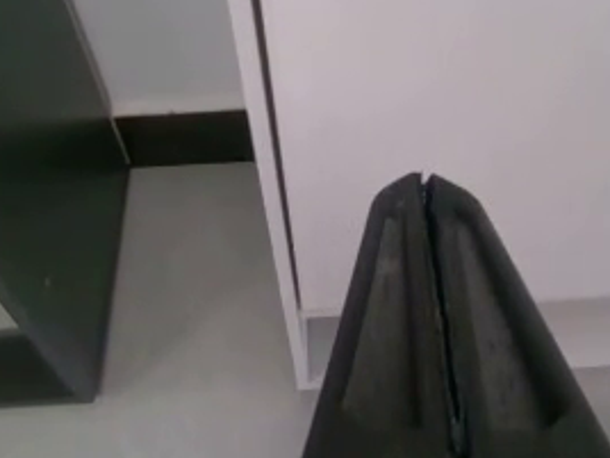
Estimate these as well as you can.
Seen from the camera, of the surface at <517, 5> and the surface at <224, 126> the further one is the surface at <224, 126>.
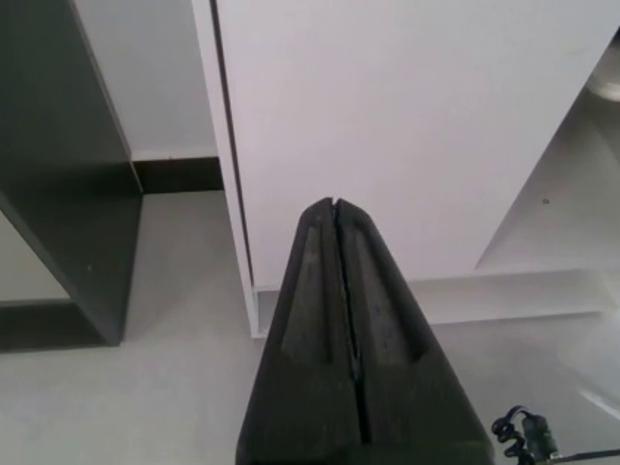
Seen from the camera, of the surface at <551, 378> and the surface at <462, 138> the further one is the surface at <551, 378>.
